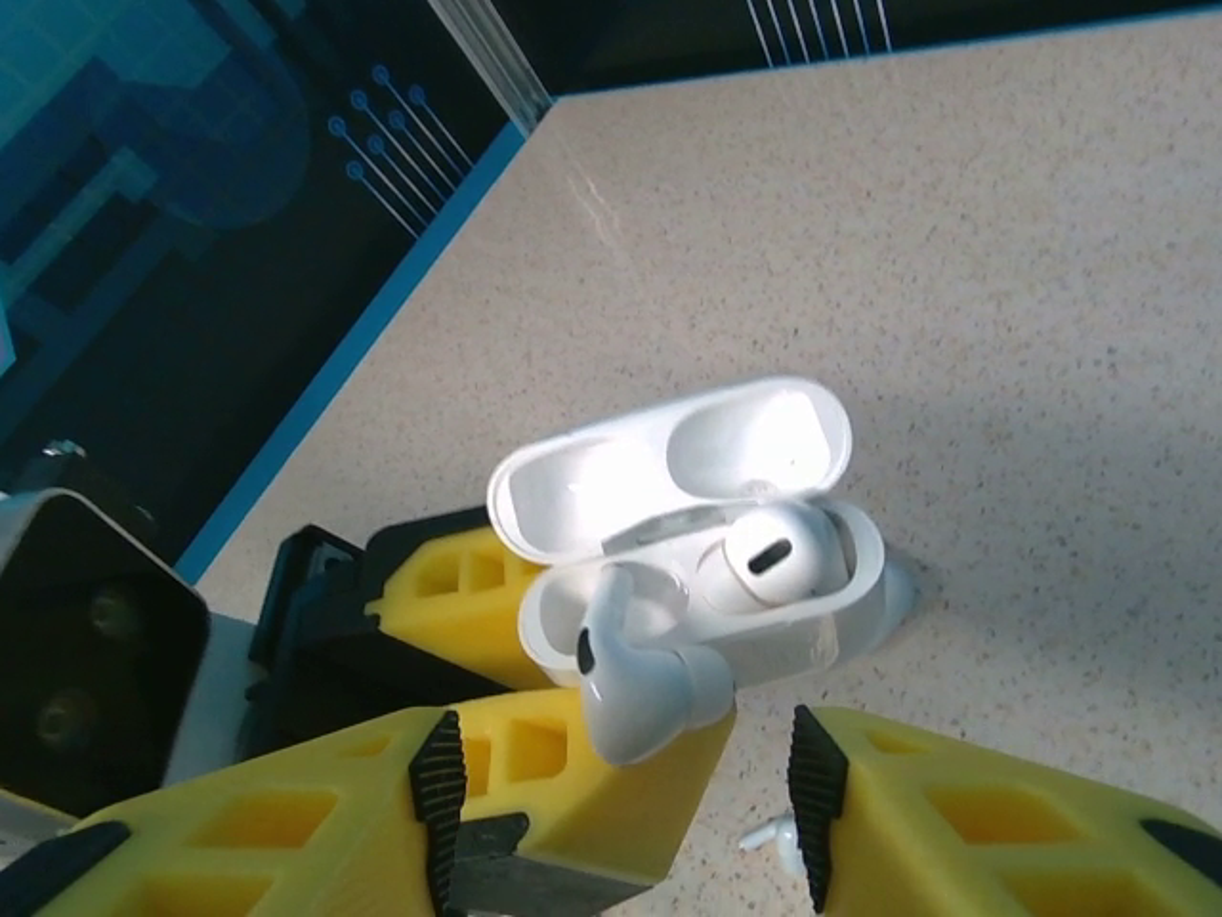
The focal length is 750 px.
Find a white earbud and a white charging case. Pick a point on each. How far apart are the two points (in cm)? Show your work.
White earbud: pixel (778, 554), depth ≈ 10.8 cm
White charging case: pixel (642, 488), depth ≈ 12.2 cm
Offset across the image ≈ 2.1 cm
Depth offset = 12.2 - 10.8 = 1.4 cm
Distance = √(offset across the image² + depth offset²) = √(2.1² + 1.4²) = 2.5 cm
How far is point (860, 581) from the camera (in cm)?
11.2
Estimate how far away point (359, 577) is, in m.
0.155
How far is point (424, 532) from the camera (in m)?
0.156
